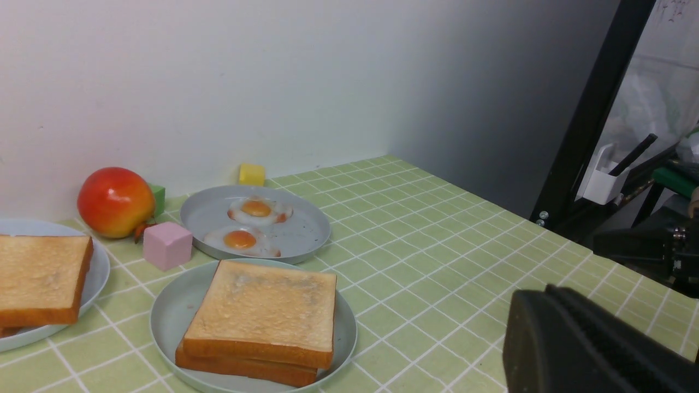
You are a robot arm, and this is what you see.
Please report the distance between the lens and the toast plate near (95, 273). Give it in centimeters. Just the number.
46.6
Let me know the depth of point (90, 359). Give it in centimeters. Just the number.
38.9
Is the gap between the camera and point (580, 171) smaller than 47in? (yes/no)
Yes
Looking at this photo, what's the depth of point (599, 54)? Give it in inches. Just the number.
28.4
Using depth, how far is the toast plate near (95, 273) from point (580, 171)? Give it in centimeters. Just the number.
72.7
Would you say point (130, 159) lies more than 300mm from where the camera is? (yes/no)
Yes
